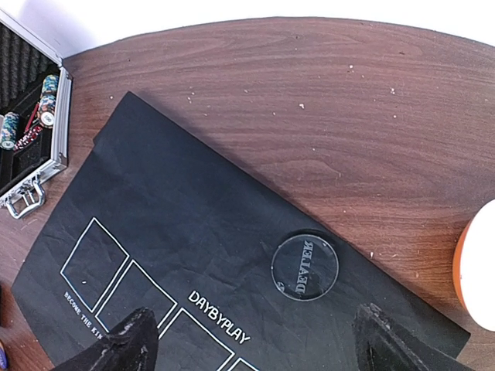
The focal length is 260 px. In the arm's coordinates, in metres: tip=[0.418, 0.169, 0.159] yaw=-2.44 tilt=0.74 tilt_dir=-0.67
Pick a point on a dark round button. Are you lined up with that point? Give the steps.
Dark round button: pixel (305, 263)
Going straight down, the gripper lands at: (282, 291)
Error right in the image: about 0.021 m
Error up in the image: about 0.025 m
Image right, in the arm's axes = (cos(yaw), sin(yaw)) = (cos(-2.44), sin(-2.44)) = (-0.764, -0.645)
Image up, in the arm's axes = (-sin(yaw), cos(yaw)) = (0.645, -0.764)
Move = error right * image right + error up * image up = 0.021 * (-0.764, -0.645) + 0.025 * (0.645, -0.764) = (0.000, -0.033) m
Target = tip + move = (0.418, 0.169) + (0.000, -0.033) = (0.418, 0.136) m
Length of the move = sqrt(0.000^2 + (-0.033)^2) = 0.033 m
Lined up (within 0.02 m)? 0.033 >= 0.02, so no
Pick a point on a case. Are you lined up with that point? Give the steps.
Case: pixel (40, 158)
Going straight down, the gripper lands at: (282, 291)
Error right in the image: about -0.362 m
Error up in the image: about 0.170 m
Image right, in the arm's axes = (cos(yaw), sin(yaw)) = (cos(-2.44), sin(-2.44)) = (-0.764, -0.645)
Image up, in the arm's axes = (-sin(yaw), cos(yaw)) = (0.645, -0.764)
Move = error right * image right + error up * image up = -0.362 * (-0.764, -0.645) + 0.170 * (0.645, -0.764) = (0.386, 0.104) m
Target = tip + move = (0.418, 0.169) + (0.386, 0.104) = (0.804, 0.273) m
Length of the move = sqrt(0.386^2 + 0.104^2) = 0.400 m
Lined up (within 0.02 m)? 0.400 >= 0.02, so no
